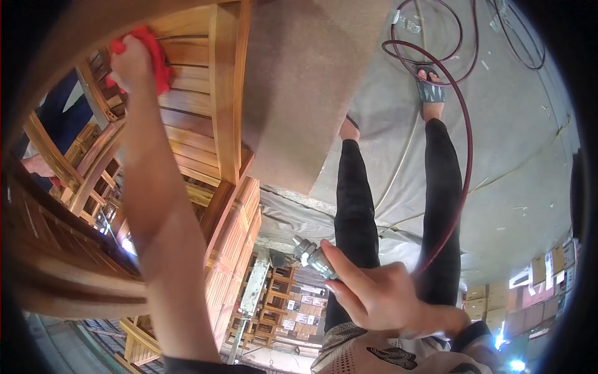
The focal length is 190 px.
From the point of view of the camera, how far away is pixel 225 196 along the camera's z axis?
1.498 feet

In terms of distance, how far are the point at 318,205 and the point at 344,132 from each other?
75.0 centimetres

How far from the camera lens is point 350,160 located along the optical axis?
2.095 ft

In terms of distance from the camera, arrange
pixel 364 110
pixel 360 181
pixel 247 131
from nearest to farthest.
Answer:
pixel 247 131
pixel 360 181
pixel 364 110

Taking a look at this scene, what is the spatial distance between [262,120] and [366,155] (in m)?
0.623

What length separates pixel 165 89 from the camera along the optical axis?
0.813 ft

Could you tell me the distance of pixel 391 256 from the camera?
2.087 m

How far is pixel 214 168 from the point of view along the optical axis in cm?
43.6

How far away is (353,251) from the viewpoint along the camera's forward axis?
0.501 m

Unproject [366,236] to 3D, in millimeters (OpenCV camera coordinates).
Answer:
(200, 109, 495)

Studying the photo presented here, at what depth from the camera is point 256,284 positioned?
2993mm

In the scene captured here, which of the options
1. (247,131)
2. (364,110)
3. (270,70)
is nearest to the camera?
(270,70)

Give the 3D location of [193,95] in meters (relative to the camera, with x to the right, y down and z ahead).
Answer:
(-0.169, -0.171, 0.259)

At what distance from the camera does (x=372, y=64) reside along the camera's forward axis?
0.497 m

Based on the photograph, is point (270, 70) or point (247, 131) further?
point (247, 131)

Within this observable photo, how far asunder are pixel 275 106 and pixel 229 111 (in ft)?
0.512

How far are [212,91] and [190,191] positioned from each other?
89.1cm

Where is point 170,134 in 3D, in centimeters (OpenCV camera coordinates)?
(-28.4, -14.5, 36.0)

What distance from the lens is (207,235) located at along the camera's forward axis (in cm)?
40.0

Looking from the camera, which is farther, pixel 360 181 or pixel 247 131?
pixel 360 181

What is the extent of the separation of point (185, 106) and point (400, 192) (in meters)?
1.125

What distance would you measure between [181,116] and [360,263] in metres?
0.563
